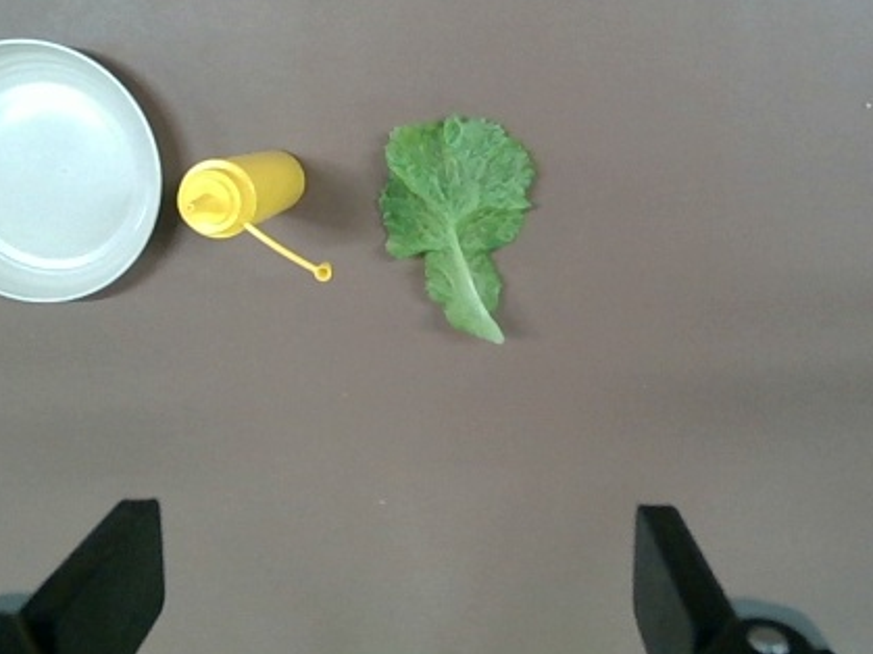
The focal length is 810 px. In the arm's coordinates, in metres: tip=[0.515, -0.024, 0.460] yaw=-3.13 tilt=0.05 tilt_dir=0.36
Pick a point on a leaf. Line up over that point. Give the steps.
Leaf: pixel (457, 205)
Going straight down, the gripper lands at: (468, 230)
Offset right in the picture ≈ -0.008 m
Offset up in the picture ≈ 0.020 m
Picture right, in the arm's axes = (cos(yaw), sin(yaw)) = (cos(-3.13), sin(-3.13)) = (-1.000, -0.012)
Picture up, in the arm's axes = (-sin(yaw), cos(yaw)) = (0.012, -1.000)
Move = offset right × picture right + offset up × picture up = -0.008 × (-1.000, -0.012) + 0.020 × (0.012, -1.000) = (0.008, -0.020) m
New position = tip + move = (0.515, -0.024) + (0.008, -0.020) = (0.523, -0.044) m
Length of the move = √(0.008² + (-0.020)²) = 0.022 m
Lined up before the move (within 0.02 m)? 0.022 ≥ 0.02, so no
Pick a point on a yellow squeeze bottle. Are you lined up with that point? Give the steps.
Yellow squeeze bottle: pixel (230, 194)
Going straight down, the gripper lands at: (468, 230)
Offset right in the picture ≈ -0.136 m
Offset up in the picture ≈ 0.040 m
Picture right, in the arm's axes = (cos(yaw), sin(yaw)) = (cos(-3.13), sin(-3.13)) = (-1.000, -0.012)
Picture up, in the arm's axes = (-sin(yaw), cos(yaw)) = (0.012, -1.000)
Move = offset right × picture right + offset up × picture up = -0.136 × (-1.000, -0.012) + 0.040 × (0.012, -1.000) = (0.136, -0.038) m
New position = tip + move = (0.515, -0.024) + (0.136, -0.038) = (0.651, -0.062) m
Length of the move = √(0.136² + (-0.038)²) = 0.141 m
Lined up (within 0.02 m)? 0.141 ≥ 0.02, so no
